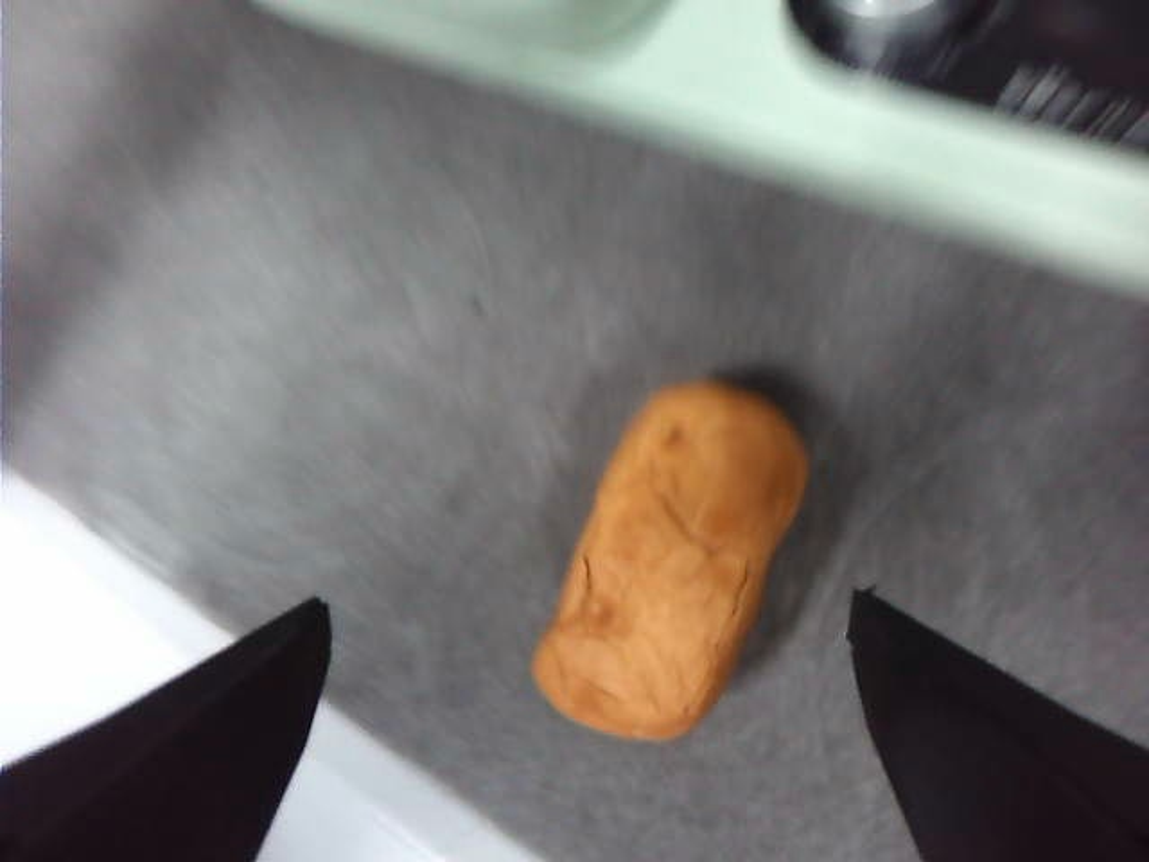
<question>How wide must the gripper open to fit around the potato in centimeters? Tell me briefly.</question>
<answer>roughly 4.4 cm</answer>
